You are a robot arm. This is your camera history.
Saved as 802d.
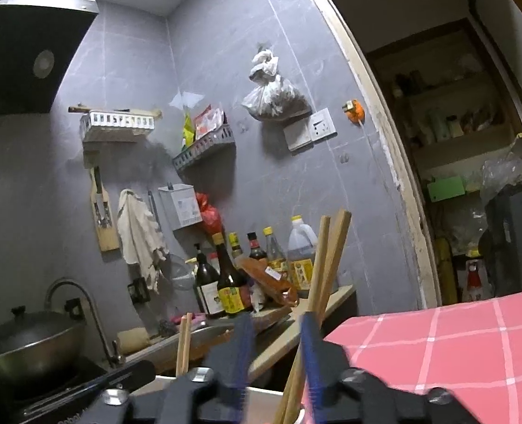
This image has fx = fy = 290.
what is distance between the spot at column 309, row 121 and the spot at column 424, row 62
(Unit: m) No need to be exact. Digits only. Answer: 1.57
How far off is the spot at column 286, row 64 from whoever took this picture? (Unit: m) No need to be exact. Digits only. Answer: 0.91
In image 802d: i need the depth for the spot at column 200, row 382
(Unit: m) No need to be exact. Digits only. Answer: 0.07
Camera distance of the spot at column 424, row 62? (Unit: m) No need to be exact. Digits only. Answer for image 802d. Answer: 1.68
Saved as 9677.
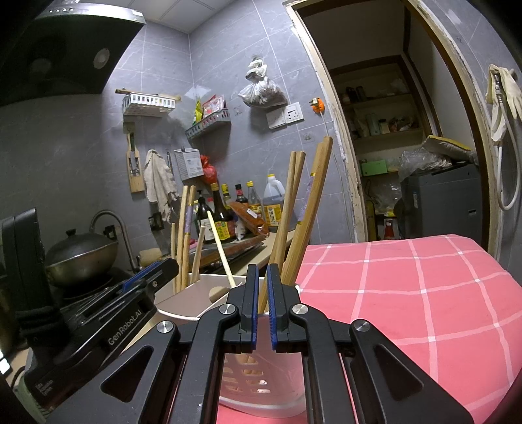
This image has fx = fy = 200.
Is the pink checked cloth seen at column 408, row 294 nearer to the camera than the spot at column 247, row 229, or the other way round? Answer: pink checked cloth seen at column 408, row 294
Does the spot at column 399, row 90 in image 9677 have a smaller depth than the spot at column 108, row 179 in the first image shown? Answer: No.
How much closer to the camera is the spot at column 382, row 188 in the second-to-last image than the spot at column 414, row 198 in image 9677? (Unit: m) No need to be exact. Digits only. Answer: 0.17
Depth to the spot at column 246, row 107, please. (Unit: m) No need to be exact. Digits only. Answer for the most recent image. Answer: 0.91
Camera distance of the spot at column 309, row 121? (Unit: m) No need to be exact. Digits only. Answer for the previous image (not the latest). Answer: 0.88
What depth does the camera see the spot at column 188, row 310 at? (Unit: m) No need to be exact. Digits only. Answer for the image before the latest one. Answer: 0.98
